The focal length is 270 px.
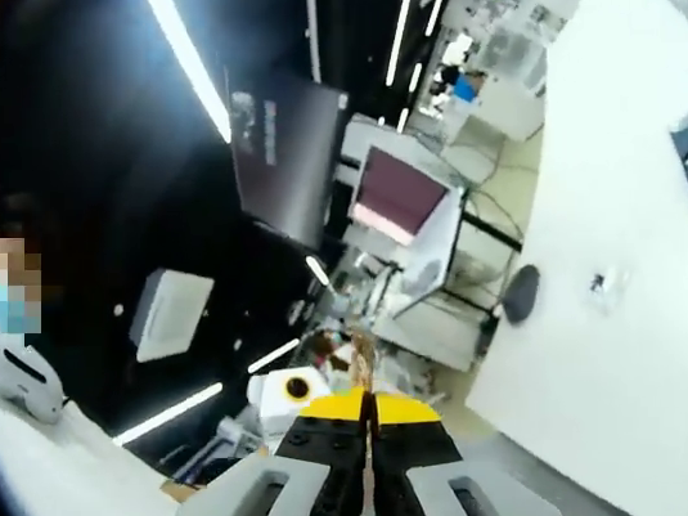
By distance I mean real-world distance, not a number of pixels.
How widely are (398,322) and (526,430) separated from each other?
1.483 meters

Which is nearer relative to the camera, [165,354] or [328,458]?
[328,458]

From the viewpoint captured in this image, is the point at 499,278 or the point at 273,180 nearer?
the point at 273,180

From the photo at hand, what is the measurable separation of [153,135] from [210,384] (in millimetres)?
3963

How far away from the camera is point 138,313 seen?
75.93 inches

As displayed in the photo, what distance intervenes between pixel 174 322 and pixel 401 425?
2.797m

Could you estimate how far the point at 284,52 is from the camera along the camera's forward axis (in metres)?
2.220

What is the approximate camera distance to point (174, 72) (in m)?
1.321

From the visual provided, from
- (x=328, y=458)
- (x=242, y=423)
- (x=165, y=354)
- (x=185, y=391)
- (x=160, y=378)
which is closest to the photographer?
(x=328, y=458)

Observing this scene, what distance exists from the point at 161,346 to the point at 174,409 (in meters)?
1.544

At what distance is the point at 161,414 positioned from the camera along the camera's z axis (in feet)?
8.625

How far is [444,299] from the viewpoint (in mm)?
1721

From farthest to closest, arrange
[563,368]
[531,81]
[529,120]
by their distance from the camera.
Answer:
[529,120] > [531,81] > [563,368]

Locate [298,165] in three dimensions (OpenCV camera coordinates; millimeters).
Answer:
(-121, -243, 683)

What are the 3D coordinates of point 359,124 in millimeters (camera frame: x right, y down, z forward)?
(226, -2293, 4272)

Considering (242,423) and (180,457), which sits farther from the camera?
(242,423)

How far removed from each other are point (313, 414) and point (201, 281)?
273.2cm

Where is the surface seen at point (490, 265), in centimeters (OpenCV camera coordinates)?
(107.5, 5.3, 180.4)

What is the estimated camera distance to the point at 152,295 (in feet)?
6.283

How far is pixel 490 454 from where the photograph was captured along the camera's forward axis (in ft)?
0.778

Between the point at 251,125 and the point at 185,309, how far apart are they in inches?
91.15

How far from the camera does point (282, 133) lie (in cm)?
61.5

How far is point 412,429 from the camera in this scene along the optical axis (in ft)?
0.241
